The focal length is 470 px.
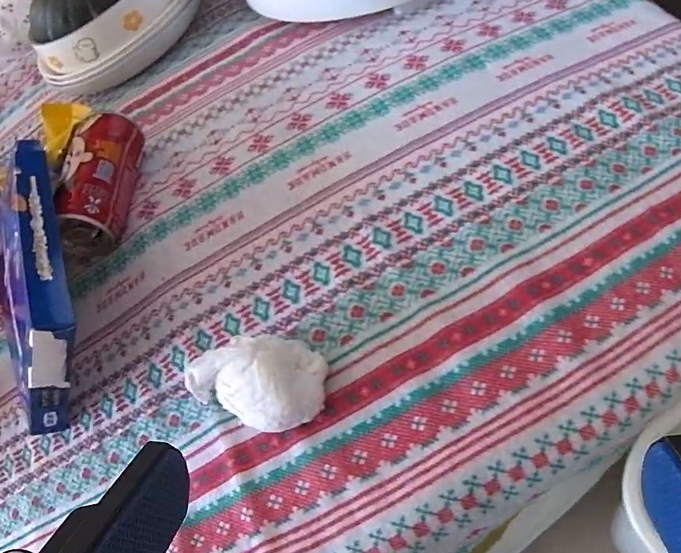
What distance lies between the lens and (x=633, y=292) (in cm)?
22.3

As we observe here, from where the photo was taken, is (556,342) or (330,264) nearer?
(556,342)

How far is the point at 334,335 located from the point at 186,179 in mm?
163

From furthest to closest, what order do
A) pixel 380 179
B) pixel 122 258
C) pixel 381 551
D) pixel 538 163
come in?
pixel 122 258
pixel 380 179
pixel 538 163
pixel 381 551

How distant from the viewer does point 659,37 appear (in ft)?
0.971

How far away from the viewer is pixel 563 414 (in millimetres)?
209

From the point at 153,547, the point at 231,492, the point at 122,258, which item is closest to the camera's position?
the point at 153,547

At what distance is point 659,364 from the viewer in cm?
20.4

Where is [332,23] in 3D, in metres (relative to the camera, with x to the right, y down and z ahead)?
(-0.011, -0.192, 0.398)

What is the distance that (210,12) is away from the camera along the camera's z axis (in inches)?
18.22

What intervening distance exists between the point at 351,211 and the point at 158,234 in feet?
0.416

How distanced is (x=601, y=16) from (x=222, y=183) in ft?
0.906

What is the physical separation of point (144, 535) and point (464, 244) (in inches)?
8.22

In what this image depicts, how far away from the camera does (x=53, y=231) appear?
28.3cm

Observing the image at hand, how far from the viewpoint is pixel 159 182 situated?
0.363 m

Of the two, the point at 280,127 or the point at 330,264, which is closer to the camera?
the point at 330,264

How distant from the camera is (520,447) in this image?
0.680 feet

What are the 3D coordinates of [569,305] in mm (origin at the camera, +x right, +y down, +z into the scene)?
(100, 13, 232)

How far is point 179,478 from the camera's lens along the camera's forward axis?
10.6 centimetres

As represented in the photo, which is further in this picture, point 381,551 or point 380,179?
point 380,179

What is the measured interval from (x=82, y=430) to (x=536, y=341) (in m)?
0.245

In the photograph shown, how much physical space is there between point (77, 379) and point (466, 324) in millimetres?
225

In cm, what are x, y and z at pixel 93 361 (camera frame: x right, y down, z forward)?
(-14.7, 4.9, 30.7)
